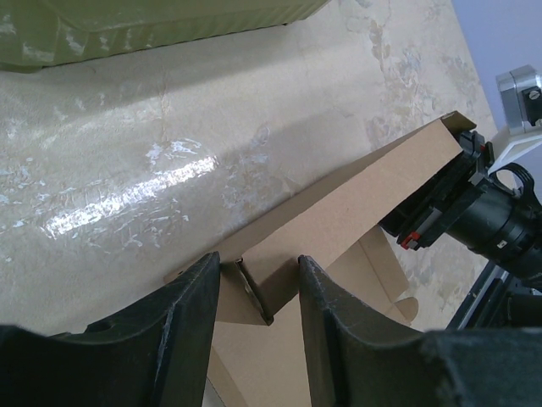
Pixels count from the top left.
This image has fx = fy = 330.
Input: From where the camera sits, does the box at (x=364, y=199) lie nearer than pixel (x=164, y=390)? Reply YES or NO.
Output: NO
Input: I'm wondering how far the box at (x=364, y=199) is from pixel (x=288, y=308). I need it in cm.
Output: ~15.5 cm
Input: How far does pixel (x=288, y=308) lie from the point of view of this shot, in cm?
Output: That's 29.7 cm.
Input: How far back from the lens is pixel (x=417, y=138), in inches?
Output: 8.7 in.
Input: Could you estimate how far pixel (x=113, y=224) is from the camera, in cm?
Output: That's 22.7 cm.
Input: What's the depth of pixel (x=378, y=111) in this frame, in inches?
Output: Around 16.7 in.
